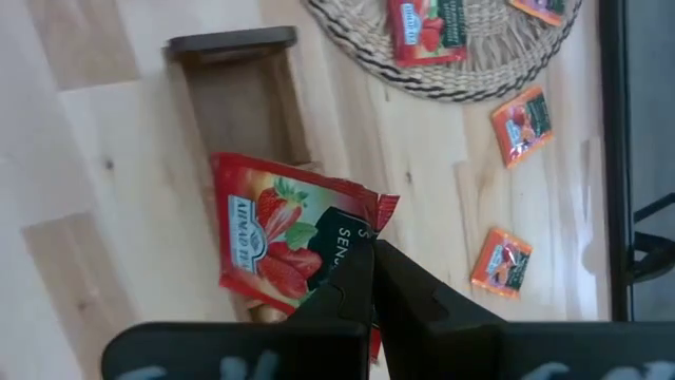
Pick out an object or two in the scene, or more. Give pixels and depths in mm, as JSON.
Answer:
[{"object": "red square tea sachet", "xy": [276, 243], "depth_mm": 129}, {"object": "brown wooden tray", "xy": [237, 78], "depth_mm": 236}]

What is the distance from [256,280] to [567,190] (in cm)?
41.6

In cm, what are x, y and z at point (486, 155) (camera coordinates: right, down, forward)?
(14.9, -3.8, 35.2)

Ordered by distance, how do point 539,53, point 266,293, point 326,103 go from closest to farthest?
1. point 266,293
2. point 326,103
3. point 539,53

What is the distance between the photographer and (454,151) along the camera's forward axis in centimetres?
33.4

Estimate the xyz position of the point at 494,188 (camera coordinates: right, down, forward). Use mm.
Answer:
(161, -5, 363)

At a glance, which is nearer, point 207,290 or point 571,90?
point 207,290

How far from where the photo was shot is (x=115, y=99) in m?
0.215

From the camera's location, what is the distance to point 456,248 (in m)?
0.350

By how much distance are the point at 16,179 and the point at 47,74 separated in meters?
0.064

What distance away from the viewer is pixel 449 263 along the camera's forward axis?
349 millimetres

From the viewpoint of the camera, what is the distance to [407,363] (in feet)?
0.229

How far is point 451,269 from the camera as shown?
351mm

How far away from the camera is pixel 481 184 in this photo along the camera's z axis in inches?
13.93

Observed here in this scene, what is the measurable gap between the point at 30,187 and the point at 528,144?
425 mm

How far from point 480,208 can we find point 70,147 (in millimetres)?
347

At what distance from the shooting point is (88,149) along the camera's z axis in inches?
8.34

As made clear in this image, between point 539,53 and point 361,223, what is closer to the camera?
point 361,223
